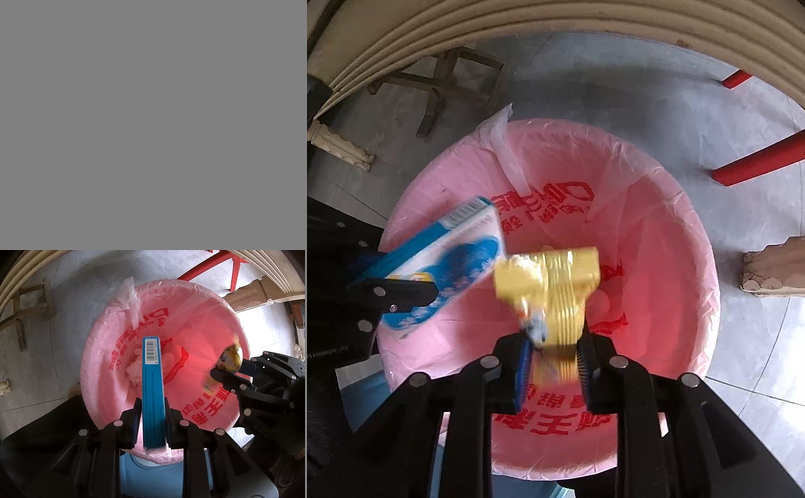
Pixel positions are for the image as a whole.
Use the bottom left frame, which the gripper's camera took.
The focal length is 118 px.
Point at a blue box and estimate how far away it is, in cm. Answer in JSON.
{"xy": [152, 383], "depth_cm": 9.5}
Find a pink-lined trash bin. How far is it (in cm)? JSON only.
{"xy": [190, 307], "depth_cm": 15.2}
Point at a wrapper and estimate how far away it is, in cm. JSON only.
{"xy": [231, 356], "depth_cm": 10.4}
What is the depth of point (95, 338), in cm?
10.4
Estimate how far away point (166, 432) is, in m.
0.076
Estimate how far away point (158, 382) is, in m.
0.095
